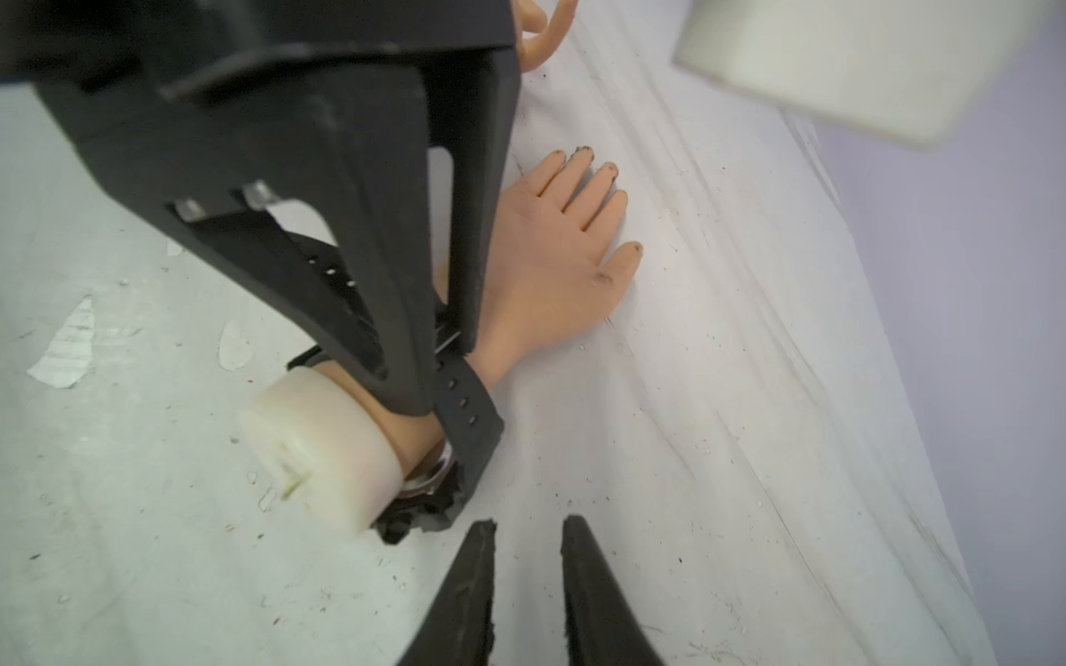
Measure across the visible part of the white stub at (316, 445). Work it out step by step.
Actual size ≈ 4.4 cm
Edges: (269, 387), (376, 518)
Apparent size = √((376 - 269)² + (518 - 387)²) = 169 px
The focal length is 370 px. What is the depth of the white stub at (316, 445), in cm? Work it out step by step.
Distance = focal length · actual size / apparent size = 370 · 4.4 / 169 = 9.6 cm
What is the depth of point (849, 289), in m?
0.407
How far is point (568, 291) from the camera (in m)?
0.183
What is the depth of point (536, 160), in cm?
25.5
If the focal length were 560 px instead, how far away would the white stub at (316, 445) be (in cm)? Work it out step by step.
Distance = focal length · actual size / apparent size = 560 · 4.4 / 169 = 14.6 cm
